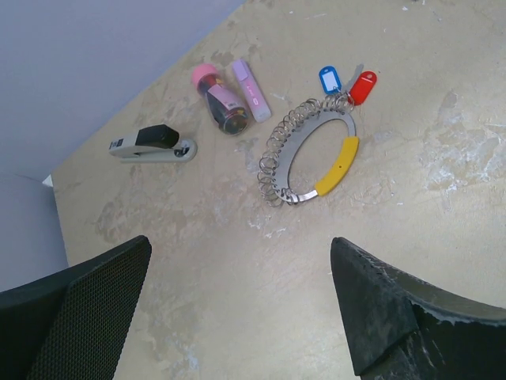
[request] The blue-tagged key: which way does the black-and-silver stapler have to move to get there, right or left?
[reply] right
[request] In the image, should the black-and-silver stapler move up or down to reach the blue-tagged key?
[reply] up
